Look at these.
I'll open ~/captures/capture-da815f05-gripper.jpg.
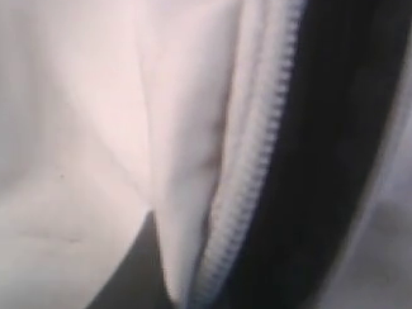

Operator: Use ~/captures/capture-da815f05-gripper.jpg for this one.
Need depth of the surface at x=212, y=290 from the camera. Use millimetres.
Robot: ~90 millimetres
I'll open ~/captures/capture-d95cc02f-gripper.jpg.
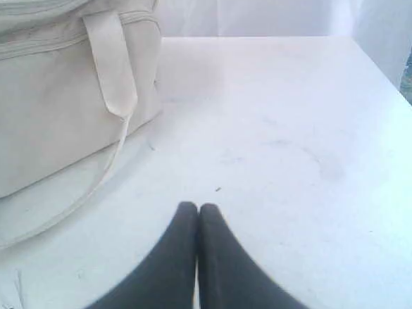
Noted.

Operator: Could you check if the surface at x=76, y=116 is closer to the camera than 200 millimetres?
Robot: No
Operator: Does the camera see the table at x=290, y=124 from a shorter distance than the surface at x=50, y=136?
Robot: No
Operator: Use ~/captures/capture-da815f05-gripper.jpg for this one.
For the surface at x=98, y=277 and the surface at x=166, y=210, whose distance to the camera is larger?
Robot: The surface at x=98, y=277
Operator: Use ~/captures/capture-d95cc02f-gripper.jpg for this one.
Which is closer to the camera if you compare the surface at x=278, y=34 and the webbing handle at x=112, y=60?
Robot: The webbing handle at x=112, y=60
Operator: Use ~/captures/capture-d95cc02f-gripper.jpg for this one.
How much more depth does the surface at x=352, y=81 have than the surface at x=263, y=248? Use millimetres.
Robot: ~234 millimetres
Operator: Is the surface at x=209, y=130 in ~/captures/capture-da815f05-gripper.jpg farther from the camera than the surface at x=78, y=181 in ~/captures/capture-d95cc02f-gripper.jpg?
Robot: No
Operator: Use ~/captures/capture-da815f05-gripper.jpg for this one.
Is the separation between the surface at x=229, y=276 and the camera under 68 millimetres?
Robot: No
